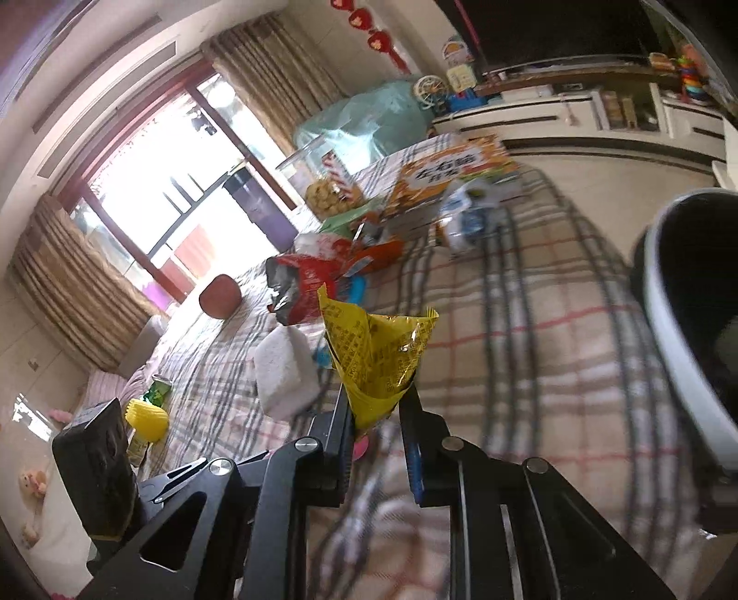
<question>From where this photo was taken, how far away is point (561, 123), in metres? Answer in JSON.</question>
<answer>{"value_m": 0.957}</answer>
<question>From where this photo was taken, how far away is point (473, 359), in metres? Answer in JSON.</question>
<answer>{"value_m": 0.158}</answer>
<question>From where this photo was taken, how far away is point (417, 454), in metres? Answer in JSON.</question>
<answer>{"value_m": 0.077}</answer>
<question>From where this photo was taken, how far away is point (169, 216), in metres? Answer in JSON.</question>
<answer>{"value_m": 2.450}</answer>
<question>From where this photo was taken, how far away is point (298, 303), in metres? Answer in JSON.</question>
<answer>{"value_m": 0.235}</answer>
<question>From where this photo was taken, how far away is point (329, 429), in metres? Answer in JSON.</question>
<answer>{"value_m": 0.087}</answer>
